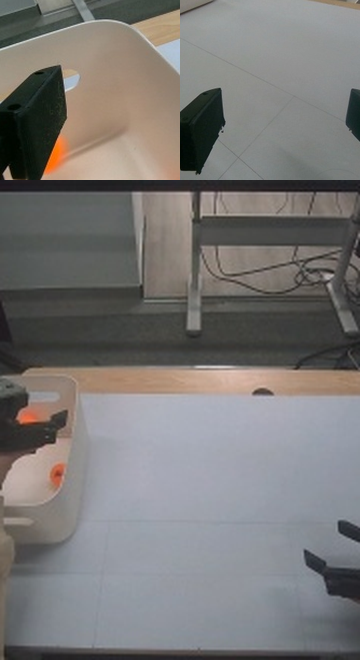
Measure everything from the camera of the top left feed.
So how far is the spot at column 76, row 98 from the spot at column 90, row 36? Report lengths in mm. 65 mm.
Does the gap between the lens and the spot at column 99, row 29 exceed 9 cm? Yes.
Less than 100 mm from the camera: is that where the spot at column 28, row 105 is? Yes.
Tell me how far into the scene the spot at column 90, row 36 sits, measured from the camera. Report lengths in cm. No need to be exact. 19 cm.
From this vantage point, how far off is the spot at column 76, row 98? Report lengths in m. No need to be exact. 0.22 m.
